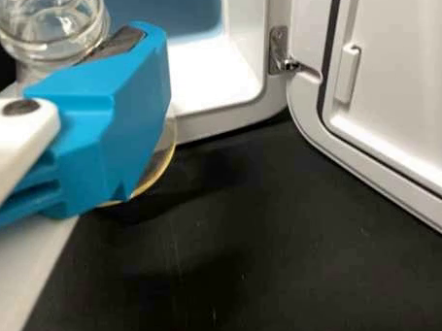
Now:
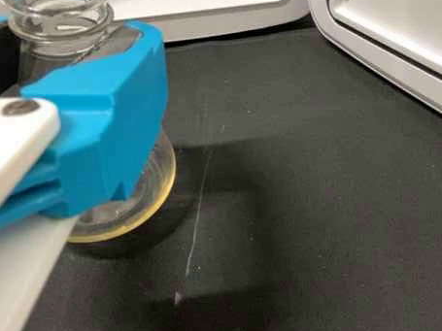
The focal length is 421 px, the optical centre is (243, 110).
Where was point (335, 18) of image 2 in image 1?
[329, 130]
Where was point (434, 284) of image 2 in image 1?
out of view
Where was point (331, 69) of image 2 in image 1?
[328, 190]
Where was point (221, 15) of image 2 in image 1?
[178, 120]
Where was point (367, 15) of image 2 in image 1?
[376, 133]
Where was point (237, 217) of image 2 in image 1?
out of view
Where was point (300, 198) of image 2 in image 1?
out of view
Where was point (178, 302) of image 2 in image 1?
out of view
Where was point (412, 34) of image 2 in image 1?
out of view
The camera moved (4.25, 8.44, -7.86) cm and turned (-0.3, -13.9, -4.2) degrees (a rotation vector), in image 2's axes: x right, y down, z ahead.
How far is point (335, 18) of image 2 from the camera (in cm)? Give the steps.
Match in image 1: (329, 130)
Lens distortion: small
Corrected for the turn = (329, 130) rotated by (0.3, 13.9, 4.2) degrees = (441, 140)
Shift in y = 140 - 18 = 122 px
Pixels from centre = 140 - 110 = 30 px
Depth = (focal length * move down - pixels from centre * move ahead) / shift = (421 * 8.44 - 30 * (-7.86)) / 122 = (3553.24 - (-235.8)) / 122 = 3789.04 / 122 = 31.1 cm
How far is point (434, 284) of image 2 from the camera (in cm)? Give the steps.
Match in image 1: out of view, so can't triangulate
Depth ≈ 18.5 cm
